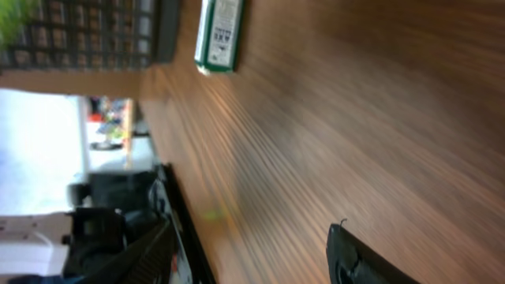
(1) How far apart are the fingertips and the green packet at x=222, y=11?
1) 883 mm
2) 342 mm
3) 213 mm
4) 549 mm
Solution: 3
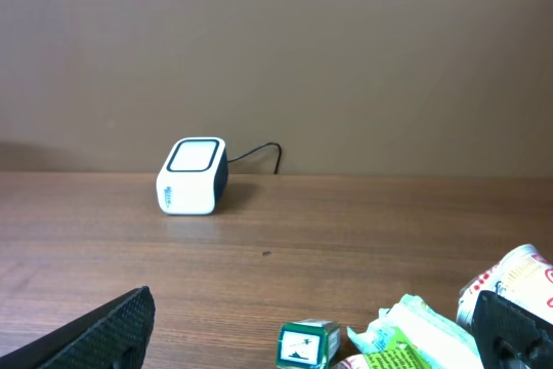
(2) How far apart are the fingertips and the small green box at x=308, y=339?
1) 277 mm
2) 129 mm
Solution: 2
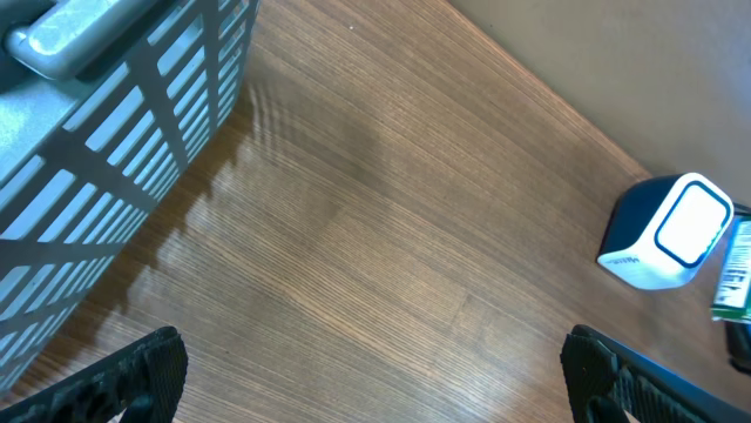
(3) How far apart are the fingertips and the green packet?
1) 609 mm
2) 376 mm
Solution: 2
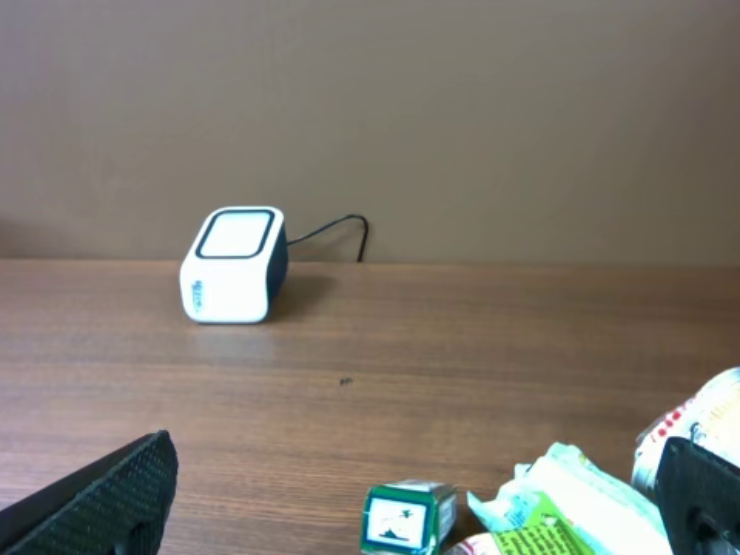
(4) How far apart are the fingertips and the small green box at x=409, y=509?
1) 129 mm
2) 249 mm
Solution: 1
